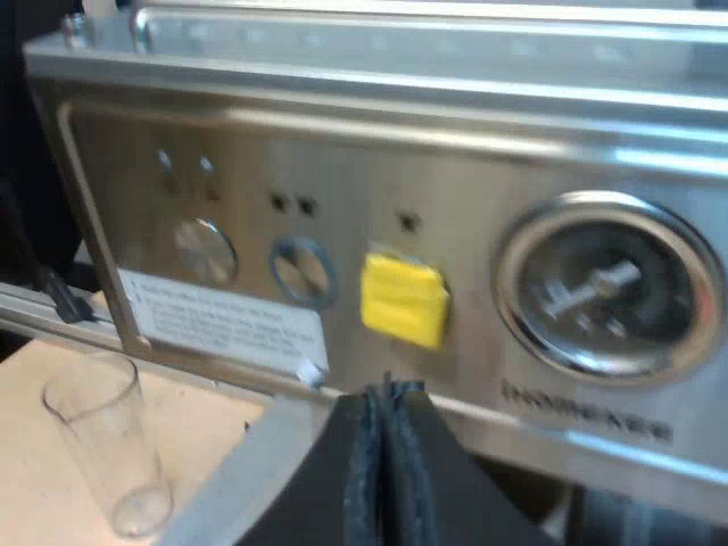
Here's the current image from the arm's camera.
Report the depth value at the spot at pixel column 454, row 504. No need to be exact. About 8 cm
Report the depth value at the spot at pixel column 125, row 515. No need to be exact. About 43 cm
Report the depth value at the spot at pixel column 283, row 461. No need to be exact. About 43 cm
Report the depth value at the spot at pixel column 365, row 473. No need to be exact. About 9 cm
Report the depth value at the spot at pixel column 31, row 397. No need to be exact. About 57 cm
